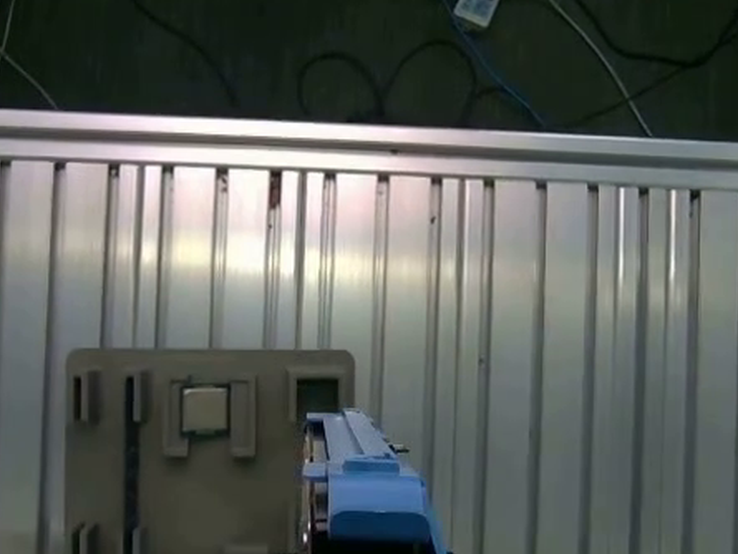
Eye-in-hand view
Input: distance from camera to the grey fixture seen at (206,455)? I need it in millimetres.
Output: 457 mm
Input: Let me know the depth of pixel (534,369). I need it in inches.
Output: 19.7 in
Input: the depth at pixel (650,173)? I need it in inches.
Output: 20.6 in
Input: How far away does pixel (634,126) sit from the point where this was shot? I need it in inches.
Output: 57.6 in
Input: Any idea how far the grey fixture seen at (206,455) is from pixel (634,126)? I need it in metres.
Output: 1.289 m
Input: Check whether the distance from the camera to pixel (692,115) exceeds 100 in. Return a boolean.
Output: false
